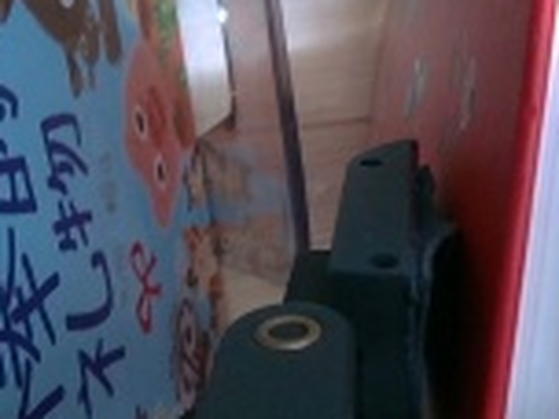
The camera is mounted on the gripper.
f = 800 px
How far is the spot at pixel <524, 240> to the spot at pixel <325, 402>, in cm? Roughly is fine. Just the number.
2
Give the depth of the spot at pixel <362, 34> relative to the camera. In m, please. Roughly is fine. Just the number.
0.32
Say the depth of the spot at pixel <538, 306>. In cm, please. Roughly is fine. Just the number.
7
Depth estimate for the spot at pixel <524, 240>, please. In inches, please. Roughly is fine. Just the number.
3
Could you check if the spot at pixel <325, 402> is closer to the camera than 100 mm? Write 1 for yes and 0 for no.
1
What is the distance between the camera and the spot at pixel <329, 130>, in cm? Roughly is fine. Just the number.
31
